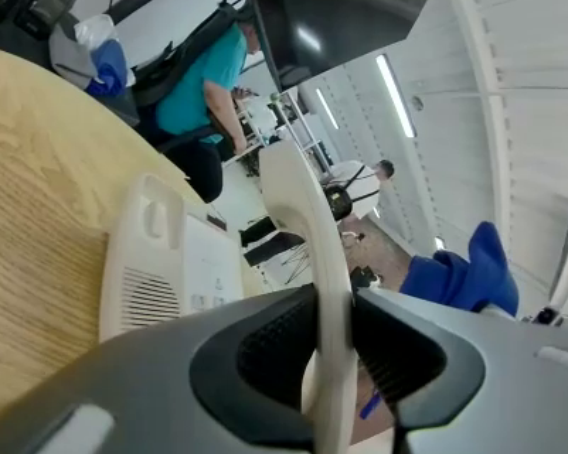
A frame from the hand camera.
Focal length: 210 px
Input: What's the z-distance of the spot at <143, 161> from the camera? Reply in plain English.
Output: The camera is separated from the spot at <143, 161> by 11.7 inches.
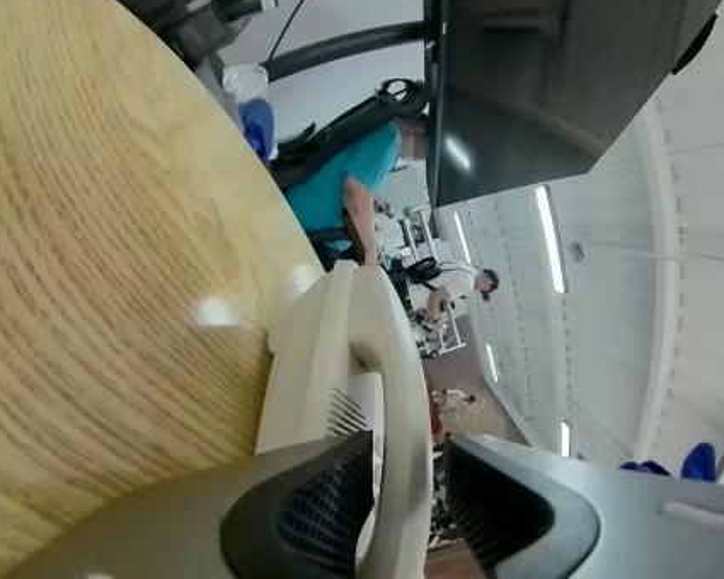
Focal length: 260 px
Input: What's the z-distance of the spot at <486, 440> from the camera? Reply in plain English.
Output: The camera is separated from the spot at <486, 440> by 3.0 inches.
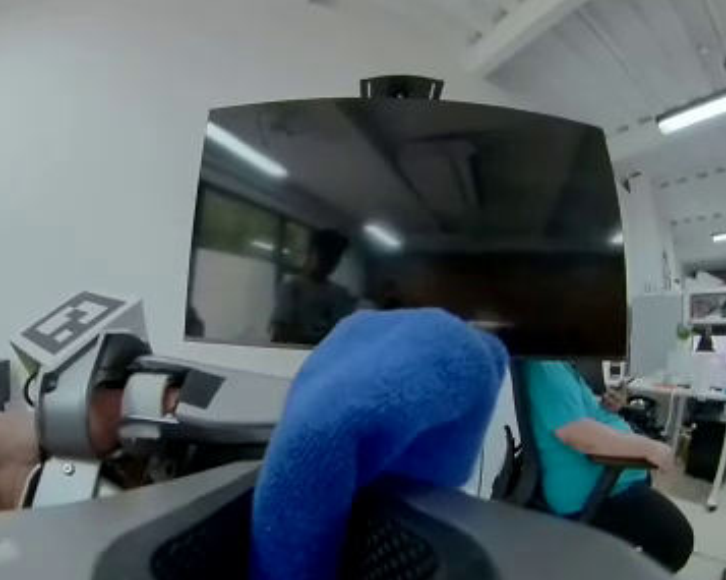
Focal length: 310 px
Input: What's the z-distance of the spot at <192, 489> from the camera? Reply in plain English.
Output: The camera is separated from the spot at <192, 489> by 2.6 inches.
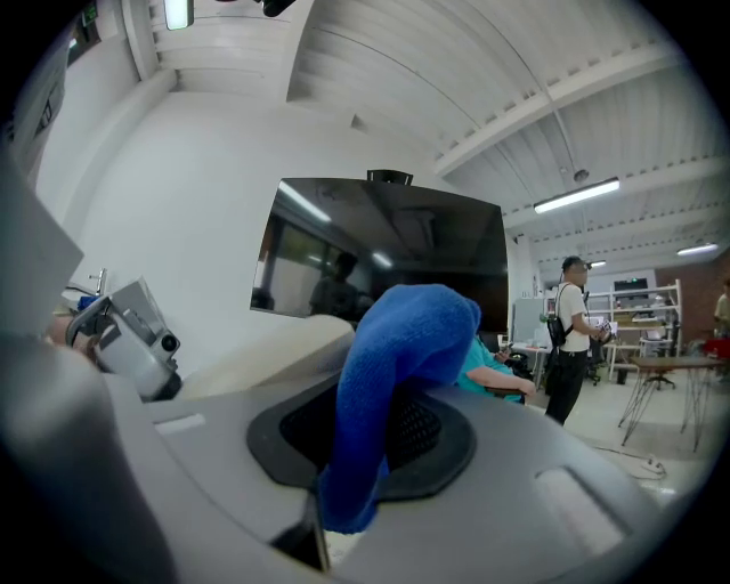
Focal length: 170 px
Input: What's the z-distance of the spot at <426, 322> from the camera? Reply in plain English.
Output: The camera is separated from the spot at <426, 322> by 3.1 inches.
